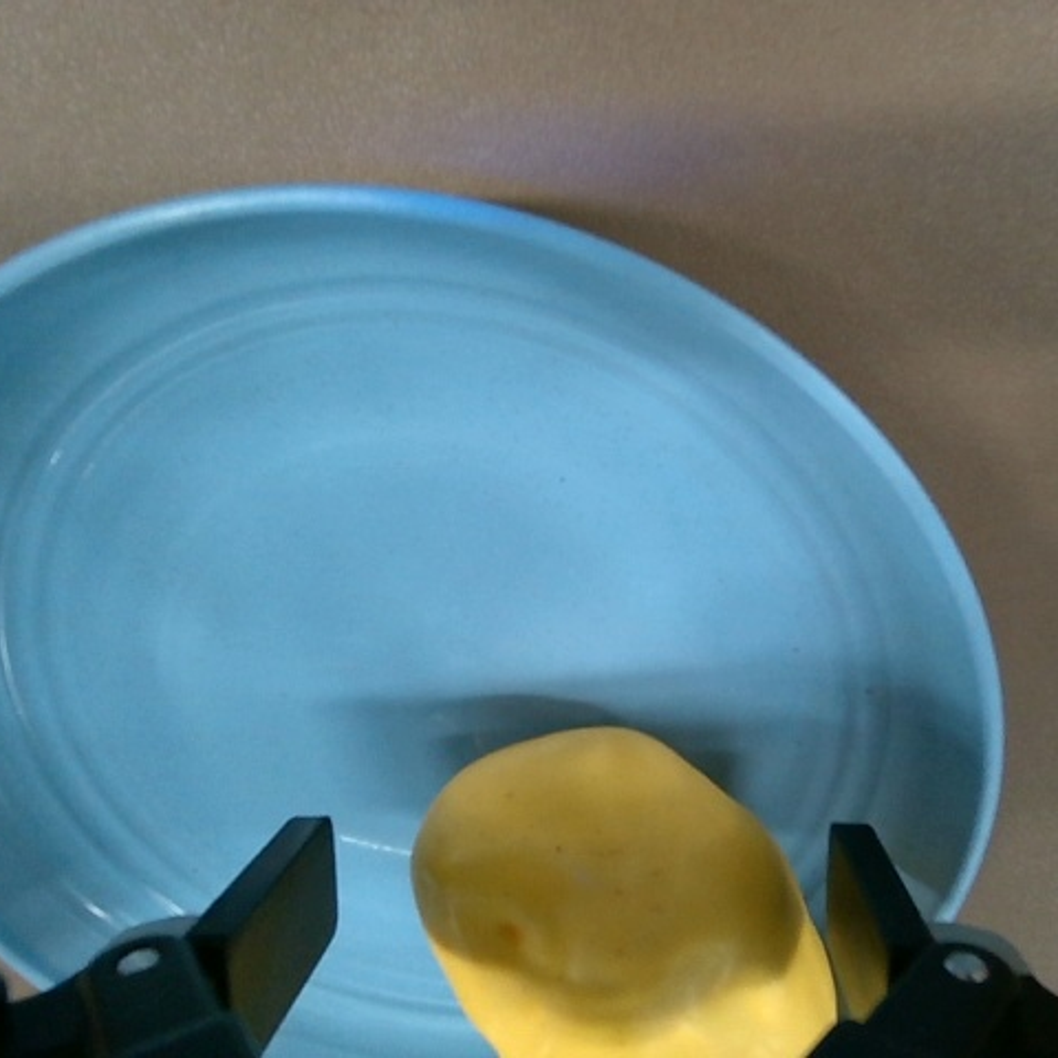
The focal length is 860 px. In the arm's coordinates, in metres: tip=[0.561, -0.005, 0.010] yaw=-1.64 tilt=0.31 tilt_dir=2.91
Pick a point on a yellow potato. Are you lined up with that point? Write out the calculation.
Yellow potato: at (611, 913)
Spot straight below the gripper: (588, 842)
Offset right in the image ≈ 0.006 m
Offset up in the image ≈ 0.011 m, ignoring height (the point only appears below the landing spot because of the viewpoint)
Image right, in the arm's axes = (cos(yaw), sin(yaw)) = (cos(-1.64), sin(-1.64)) = (-0.069, -0.998)
Image up, in the arm's axes = (-sin(yaw), cos(yaw)) = (0.998, -0.069)
Move = offset right × image right + offset up × image up = 0.006 × (-0.069, -0.998) + 0.011 × (0.998, -0.069) = (0.011, -0.007) m
Goal = tip + move = (0.561, -0.005) + (0.011, -0.007) = (0.572, -0.012) m
Distance to move = √(0.011² + (-0.007)²) = 0.013 m
Lined up (within 0.02 m)? 0.013 < 0.02, so yes
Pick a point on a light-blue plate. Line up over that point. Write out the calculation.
Light-blue plate: at (342, 490)
Spot straight below the gripper: (588, 842)
Offset right in the image ≈ -0.043 m
Offset up in the image ≈ 0.067 m
Image right, in the arm's axes = (cos(yaw), sin(yaw)) = (cos(-1.64), sin(-1.64)) = (-0.069, -0.998)
Image up, in the arm's axes = (-sin(yaw), cos(yaw)) = (0.998, -0.069)
Move = offset right × image right + offset up × image up = -0.043 × (-0.069, -0.998) + 0.067 × (0.998, -0.069) = (0.070, 0.038) m
Goal = tip + move = (0.561, -0.005) + (0.070, 0.038) = (0.631, 0.033) m
Distance to move = √(0.070² + 0.038²) = 0.080 m
Already lined up (within 0.02 m)? 0.080 ≥ 0.02, so no
